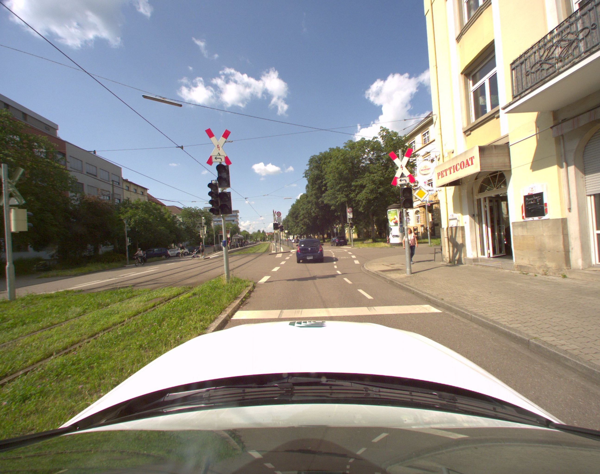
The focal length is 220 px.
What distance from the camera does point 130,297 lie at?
6962 mm

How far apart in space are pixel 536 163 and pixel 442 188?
3839 mm

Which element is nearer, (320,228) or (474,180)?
(474,180)

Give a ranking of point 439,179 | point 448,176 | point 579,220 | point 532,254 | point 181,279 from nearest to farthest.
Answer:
point 579,220 < point 532,254 < point 448,176 < point 439,179 < point 181,279

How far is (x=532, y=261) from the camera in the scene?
6.26 metres

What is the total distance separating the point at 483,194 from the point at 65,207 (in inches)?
1279

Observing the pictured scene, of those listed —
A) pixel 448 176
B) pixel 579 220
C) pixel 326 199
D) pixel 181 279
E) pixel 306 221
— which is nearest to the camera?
pixel 579 220

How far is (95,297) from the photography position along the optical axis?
6.85 m

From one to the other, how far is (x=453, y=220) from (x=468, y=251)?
1347 millimetres

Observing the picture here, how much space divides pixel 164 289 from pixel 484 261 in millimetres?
11246

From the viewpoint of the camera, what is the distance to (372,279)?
8.23 meters

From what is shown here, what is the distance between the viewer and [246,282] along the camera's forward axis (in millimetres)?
7347

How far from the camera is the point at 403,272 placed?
329 inches

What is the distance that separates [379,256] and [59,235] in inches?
1175

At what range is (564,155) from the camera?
548 centimetres

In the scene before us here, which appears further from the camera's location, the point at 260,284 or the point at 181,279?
the point at 181,279

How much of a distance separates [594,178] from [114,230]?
3651 cm

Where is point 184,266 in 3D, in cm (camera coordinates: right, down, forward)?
(-885, 223, 1662)

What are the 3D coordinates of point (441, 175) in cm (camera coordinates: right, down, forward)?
(517, -223, 847)

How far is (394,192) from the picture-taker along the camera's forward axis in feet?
92.1

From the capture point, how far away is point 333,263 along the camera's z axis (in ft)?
43.1

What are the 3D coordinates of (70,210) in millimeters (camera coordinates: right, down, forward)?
(-22815, -2400, 21966)

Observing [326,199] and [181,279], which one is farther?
[326,199]
